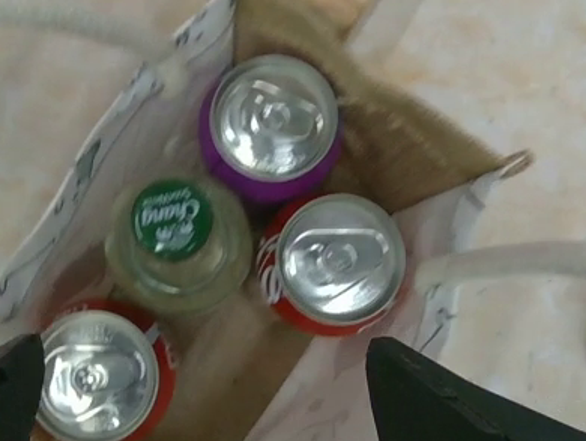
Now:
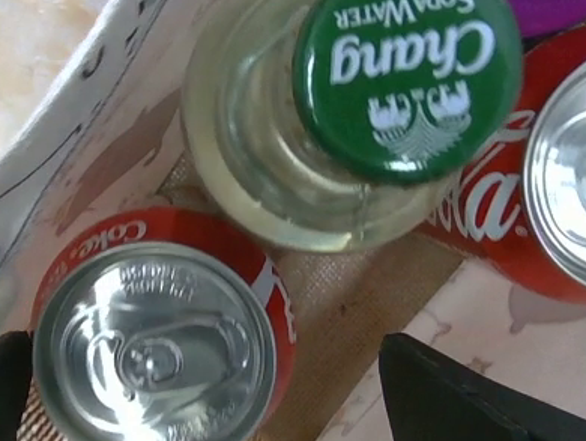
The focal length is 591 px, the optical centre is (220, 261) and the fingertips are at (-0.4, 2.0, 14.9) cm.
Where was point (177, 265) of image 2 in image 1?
[104, 323]
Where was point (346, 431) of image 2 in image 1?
out of view
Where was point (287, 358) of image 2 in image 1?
[167, 376]
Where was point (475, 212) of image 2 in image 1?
[266, 290]
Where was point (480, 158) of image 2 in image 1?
[260, 261]
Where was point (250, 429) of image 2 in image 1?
[145, 415]
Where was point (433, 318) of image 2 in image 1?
[295, 381]
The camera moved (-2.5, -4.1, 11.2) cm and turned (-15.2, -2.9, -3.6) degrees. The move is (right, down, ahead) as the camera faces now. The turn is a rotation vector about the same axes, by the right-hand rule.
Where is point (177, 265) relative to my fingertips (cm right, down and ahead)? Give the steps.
In image 1: (104, 323)
Lens distortion: small
Without the rotation = (104, 323) rotated by (15.2, 2.9, 3.6) degrees = (135, 159)
Shift in y = 159 - 265 = -106 px
Pixels from centre = 159 - 261 = -102 px
Depth = (focal length * move down - pixels from centre * move ahead) / shift = (591 * (-4.1) - (-102) * 11.2) / (-106) = (-2423.1 - (-1142.4)) / (-106) = -1280.7 / (-106) = 12.1 cm
Right of the camera = (x - centre x) * depth / focal length = (177 - 220) * 12.1 / 591 = -0.9 cm
Down from the camera = (y - centre y) * depth / focal length = (265 - 261) * 12.1 / 591 = 0.1 cm
From the fingertips = (right, down, depth) - fingertips = (-0.9, 0.1, 12.1) - (-0.4, 2.0, 14.9) = (-0.5, -1.9, -2.8) cm
Would the fingertips close on that exact spot? no
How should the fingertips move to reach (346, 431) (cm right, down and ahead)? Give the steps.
In image 1: out of view, so can't triangulate
Estimated depth ~ 23.9 cm
Right of the camera = (x - centre x) * depth / focal length = (346 - 220) * 23.9 / 591 = 5.1 cm
Down from the camera = (y - centre y) * depth / focal length = (431 - 261) * 23.9 / 591 = 6.9 cm
From the fingertips = (right, down, depth) - fingertips = (5.1, 6.9, 23.9) - (-0.4, 2.0, 14.9) = (5.5, 4.9, 9.0) cm
Would the fingertips close on that exact spot? no
